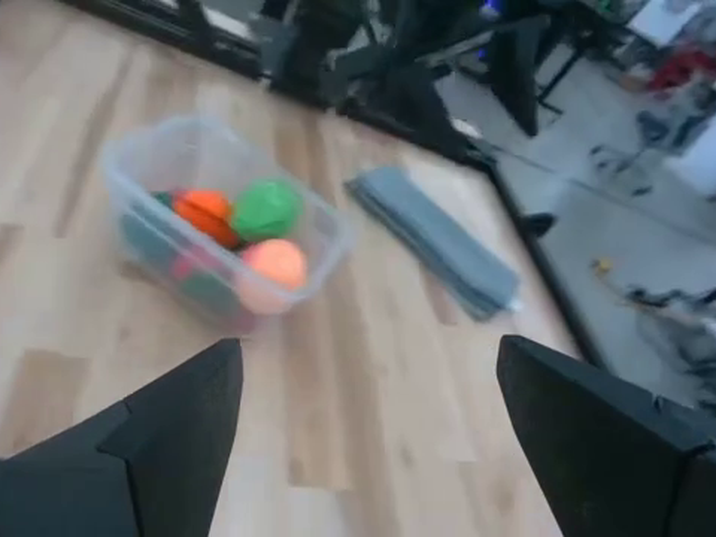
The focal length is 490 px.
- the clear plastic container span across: 17.3 cm
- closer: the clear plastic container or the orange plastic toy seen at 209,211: the orange plastic toy
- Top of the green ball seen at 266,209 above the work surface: 9.1 cm
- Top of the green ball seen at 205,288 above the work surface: 4.8 cm
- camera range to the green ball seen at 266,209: 36.2 cm
